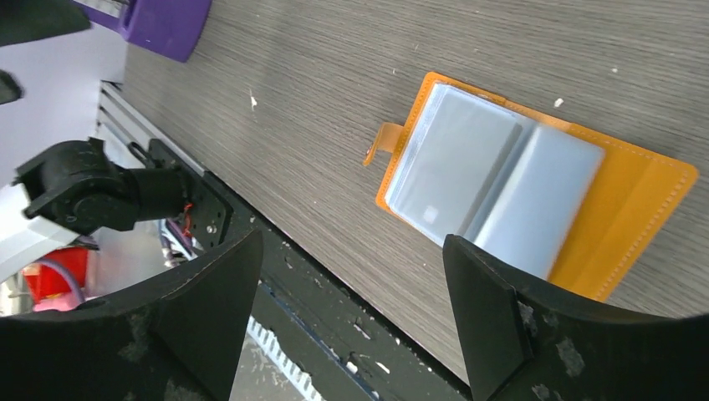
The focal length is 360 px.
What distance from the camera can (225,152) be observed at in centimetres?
40.6

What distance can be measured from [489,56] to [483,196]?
8.8cm

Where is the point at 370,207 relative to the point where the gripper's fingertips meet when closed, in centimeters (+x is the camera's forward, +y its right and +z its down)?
(14.0, 1.4, -1.2)

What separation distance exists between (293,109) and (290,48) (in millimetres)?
55

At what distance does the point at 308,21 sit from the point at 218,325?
285 millimetres

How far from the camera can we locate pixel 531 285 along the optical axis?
90 mm

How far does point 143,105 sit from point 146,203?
0.20 metres

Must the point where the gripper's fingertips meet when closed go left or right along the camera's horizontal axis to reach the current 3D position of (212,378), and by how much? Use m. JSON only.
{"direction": "left", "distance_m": 0.038}

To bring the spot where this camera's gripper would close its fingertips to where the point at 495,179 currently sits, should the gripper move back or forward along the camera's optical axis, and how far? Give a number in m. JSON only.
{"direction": "forward", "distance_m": 0.067}

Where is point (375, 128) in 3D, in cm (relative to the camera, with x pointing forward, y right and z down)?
(28.1, 1.5, -5.7)

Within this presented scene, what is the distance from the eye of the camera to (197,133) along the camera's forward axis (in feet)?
1.44

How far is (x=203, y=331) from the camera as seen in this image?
96 mm

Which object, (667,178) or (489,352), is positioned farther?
(667,178)

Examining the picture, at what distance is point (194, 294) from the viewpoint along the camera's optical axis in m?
0.09

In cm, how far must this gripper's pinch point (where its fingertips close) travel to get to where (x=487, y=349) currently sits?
6.8

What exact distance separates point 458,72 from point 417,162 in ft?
0.21

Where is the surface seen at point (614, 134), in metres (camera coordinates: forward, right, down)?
(0.190, 0.136, -0.036)

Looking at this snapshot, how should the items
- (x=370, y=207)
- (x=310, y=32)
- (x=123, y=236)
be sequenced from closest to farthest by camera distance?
(x=370, y=207) → (x=310, y=32) → (x=123, y=236)

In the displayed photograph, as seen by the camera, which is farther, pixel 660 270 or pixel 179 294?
pixel 660 270

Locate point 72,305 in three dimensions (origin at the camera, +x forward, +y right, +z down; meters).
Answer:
(0.710, -0.564, 0.205)

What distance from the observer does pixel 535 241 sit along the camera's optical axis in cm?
20.9

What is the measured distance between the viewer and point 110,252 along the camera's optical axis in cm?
63.9

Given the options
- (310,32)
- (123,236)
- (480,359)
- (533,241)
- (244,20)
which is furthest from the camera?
(123,236)

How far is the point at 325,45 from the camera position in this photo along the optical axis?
0.999 ft

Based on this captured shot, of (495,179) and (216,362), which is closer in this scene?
(216,362)

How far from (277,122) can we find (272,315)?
0.20 meters

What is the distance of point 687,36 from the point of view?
0.17 meters
